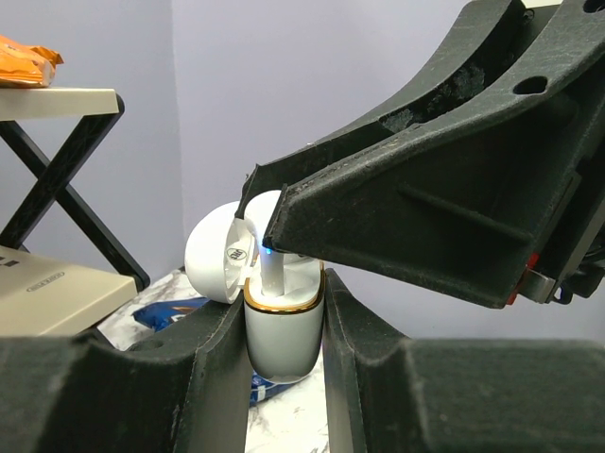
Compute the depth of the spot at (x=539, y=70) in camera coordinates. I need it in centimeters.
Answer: about 10.1 centimeters
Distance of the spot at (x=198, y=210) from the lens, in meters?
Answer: about 0.894 meters
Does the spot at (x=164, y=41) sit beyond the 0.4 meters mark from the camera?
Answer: yes
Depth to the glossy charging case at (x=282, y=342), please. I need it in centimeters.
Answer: about 9.6 centimeters
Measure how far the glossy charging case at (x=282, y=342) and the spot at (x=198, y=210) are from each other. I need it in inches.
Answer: about 33.1 inches
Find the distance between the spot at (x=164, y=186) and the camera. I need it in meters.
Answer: about 0.840 meters
